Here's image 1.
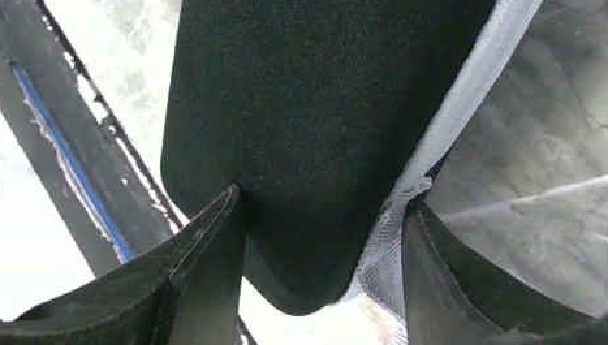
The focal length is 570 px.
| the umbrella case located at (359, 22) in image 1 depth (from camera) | 10.3cm. |
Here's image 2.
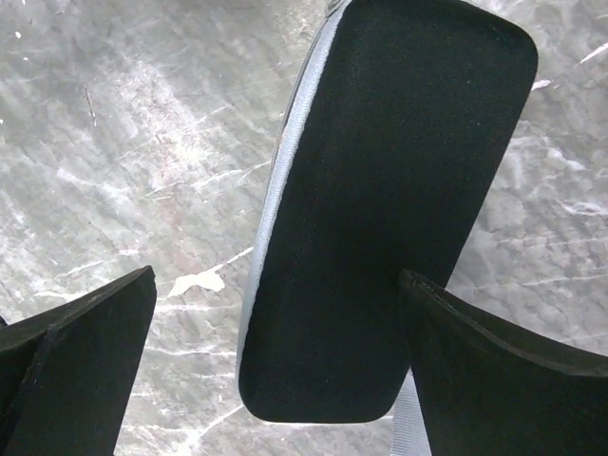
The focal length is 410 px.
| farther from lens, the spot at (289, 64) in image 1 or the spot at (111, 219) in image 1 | The spot at (111, 219) in image 1. |
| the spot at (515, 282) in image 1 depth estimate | 8.8cm. |
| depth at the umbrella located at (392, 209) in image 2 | 14.6cm. |
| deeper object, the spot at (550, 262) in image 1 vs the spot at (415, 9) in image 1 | The spot at (550, 262) in image 1. |
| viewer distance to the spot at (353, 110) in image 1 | 11.1cm. |
